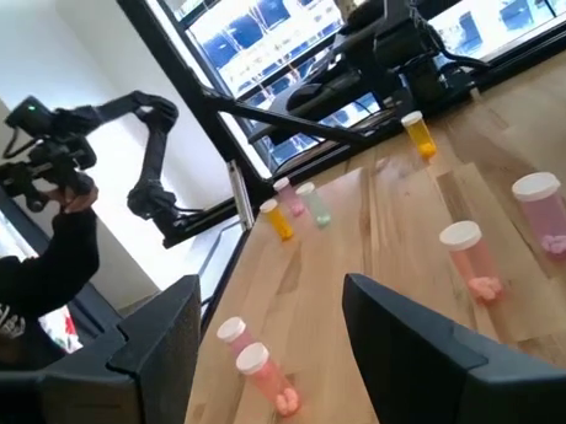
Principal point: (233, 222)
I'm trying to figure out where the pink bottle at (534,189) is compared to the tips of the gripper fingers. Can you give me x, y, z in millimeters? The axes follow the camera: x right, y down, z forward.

(197, -41, 170)

